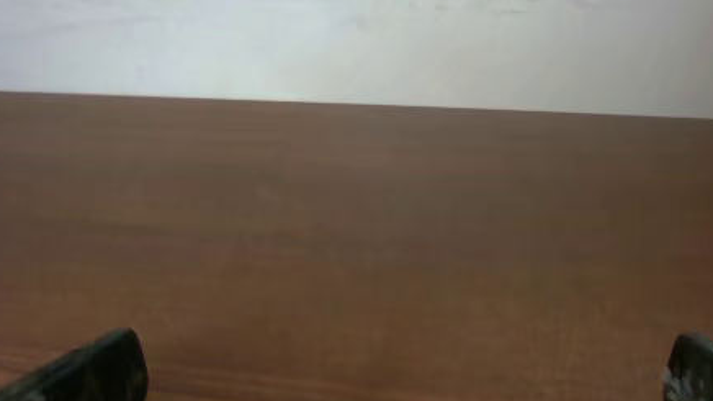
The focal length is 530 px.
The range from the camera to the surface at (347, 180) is 48.3 centimetres.
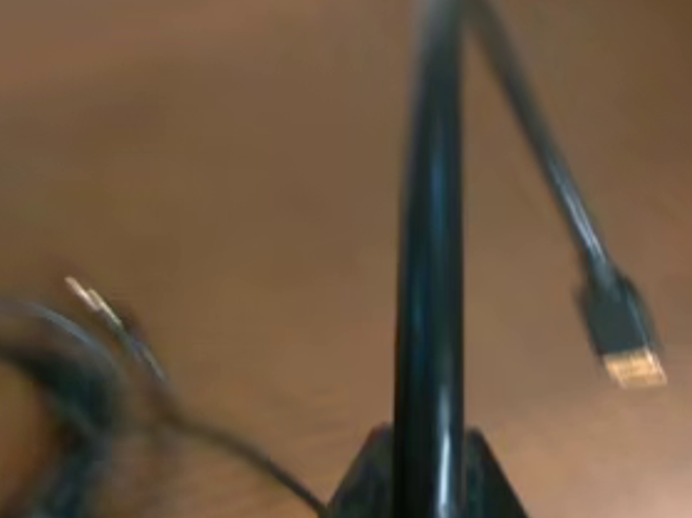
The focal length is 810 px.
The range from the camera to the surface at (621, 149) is 48.3 centimetres.
